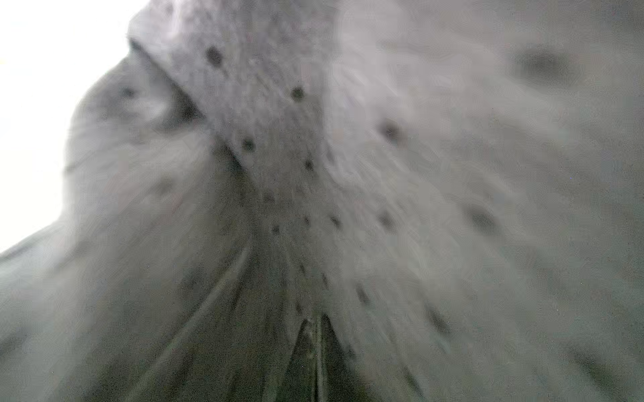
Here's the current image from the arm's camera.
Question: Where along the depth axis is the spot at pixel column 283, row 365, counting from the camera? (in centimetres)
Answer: It's about 10.1 cm away.

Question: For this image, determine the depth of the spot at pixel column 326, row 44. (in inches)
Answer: I'd say 2.3 in.

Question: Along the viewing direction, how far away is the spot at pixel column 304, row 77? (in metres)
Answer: 0.065 m.

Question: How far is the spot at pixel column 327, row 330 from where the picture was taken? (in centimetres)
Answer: About 8.2 cm from the camera.

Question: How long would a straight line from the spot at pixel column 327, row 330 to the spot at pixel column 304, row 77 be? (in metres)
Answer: roughly 0.079 m

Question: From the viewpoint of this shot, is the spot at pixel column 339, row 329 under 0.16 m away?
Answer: Yes.

